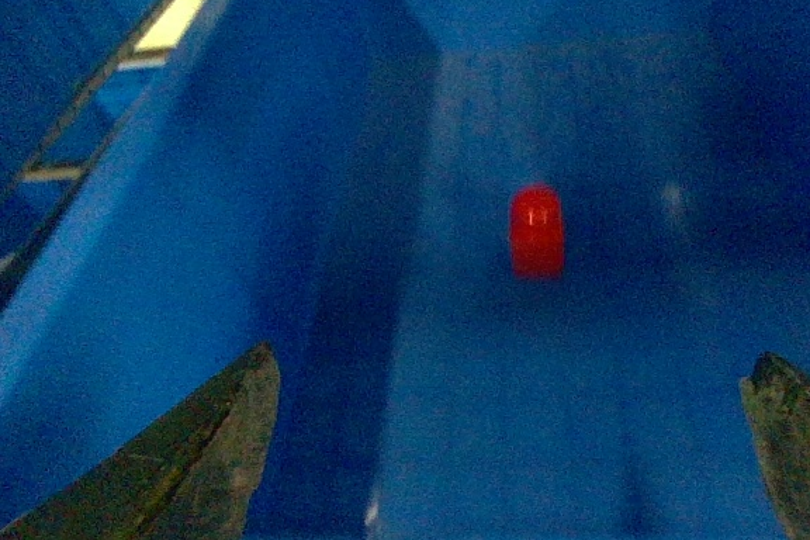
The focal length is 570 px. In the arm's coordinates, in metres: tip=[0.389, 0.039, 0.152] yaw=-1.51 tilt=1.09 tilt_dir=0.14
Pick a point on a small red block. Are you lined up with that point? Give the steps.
Small red block: pixel (536, 231)
Going straight down, the gripper lands at: (547, 505)
Offset right in the image ~ 0.004 m
Offset up in the image ~ 0.134 m
Image right, in the arm's axes = (cos(yaw), sin(yaw)) = (cos(-1.51), sin(-1.51)) = (0.061, -0.998)
Image up, in the arm's axes = (-sin(yaw), cos(yaw)) = (0.998, 0.061)
Move = offset right * image right + offset up * image up = 0.004 * (0.061, -0.998) + 0.134 * (0.998, 0.061) = (0.134, 0.004) m
Target = tip + move = (0.389, 0.039) + (0.134, 0.004) = (0.523, 0.043) m
Distance to move = sqrt(0.134**2 + 0.004**2) = 0.134 m
Lined up (within 0.02 m)? 0.134 >= 0.02, so no
